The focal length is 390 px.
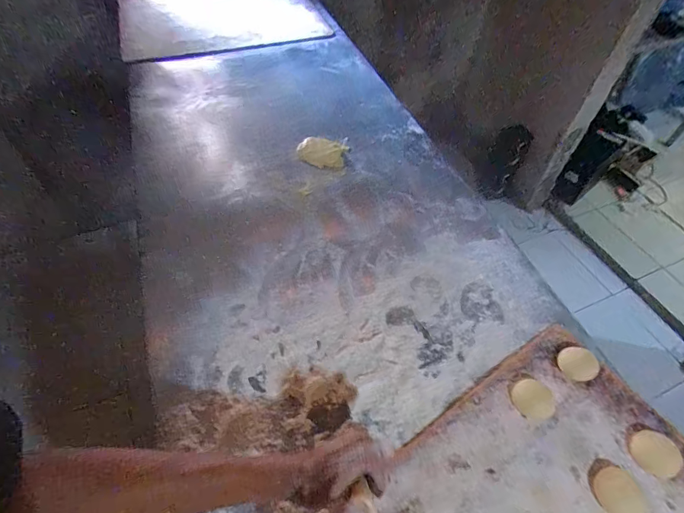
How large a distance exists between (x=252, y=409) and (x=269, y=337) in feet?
0.339

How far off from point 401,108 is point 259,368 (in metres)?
0.726

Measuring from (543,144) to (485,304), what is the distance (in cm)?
152.0

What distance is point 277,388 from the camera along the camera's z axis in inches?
20.90

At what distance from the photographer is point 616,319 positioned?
1.720 meters

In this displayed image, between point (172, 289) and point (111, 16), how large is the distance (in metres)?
1.201

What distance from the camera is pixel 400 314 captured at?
60.8 centimetres

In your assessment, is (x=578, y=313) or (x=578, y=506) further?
(x=578, y=313)

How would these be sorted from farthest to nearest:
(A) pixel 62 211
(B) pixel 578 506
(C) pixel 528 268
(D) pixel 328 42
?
(D) pixel 328 42
(C) pixel 528 268
(A) pixel 62 211
(B) pixel 578 506

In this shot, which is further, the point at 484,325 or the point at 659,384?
the point at 659,384

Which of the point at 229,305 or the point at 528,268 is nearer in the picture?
the point at 229,305

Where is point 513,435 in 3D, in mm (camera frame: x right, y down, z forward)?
(221, 231, 502)

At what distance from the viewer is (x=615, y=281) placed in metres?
1.842

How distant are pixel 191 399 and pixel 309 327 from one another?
18.7 cm

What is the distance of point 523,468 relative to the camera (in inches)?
18.88

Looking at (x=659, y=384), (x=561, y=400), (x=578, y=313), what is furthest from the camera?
(x=578, y=313)

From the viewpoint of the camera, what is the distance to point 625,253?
1930 mm

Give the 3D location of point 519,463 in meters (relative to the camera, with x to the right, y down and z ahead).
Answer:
(0.221, 0.258, 0.483)

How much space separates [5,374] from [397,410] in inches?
18.53

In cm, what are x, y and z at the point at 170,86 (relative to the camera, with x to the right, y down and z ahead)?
(-45.8, -45.5, 103.7)

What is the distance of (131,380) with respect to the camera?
1.707 feet

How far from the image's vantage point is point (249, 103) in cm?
96.1

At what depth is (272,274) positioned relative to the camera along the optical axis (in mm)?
646
